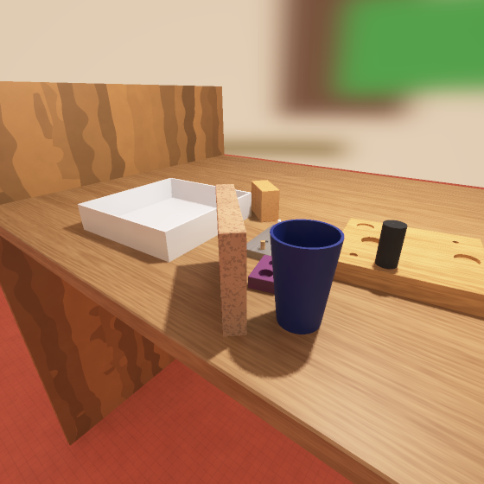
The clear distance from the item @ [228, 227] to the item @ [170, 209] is 0.061 m.
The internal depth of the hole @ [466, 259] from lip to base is 0.005 m.
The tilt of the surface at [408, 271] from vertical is 90 deg.
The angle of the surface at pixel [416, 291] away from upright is 0 deg.
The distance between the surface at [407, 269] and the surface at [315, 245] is 0.142 m.
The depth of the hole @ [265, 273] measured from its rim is 0.009 m.
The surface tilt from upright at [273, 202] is 0 deg.
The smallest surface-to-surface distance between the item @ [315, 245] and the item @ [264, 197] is 0.255 m.
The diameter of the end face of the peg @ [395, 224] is 0.027 m.
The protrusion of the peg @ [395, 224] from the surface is 0.056 m.
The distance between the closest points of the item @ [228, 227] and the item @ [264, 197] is 0.159 m.
